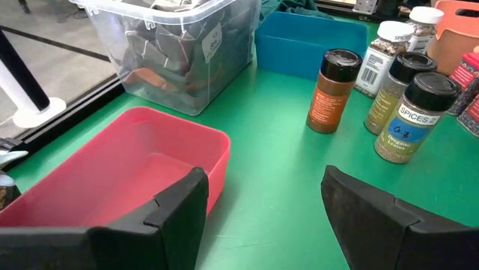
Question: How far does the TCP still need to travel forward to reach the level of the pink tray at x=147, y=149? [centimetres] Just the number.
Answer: 17.8

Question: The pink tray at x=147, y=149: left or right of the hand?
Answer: left

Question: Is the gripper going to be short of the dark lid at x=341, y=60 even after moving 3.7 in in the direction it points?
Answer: yes

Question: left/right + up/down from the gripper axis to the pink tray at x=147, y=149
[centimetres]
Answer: left: 12.7 / down: 6.0

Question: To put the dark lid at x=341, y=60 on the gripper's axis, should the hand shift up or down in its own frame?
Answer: up

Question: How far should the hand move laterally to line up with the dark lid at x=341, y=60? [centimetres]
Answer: right: 10.4

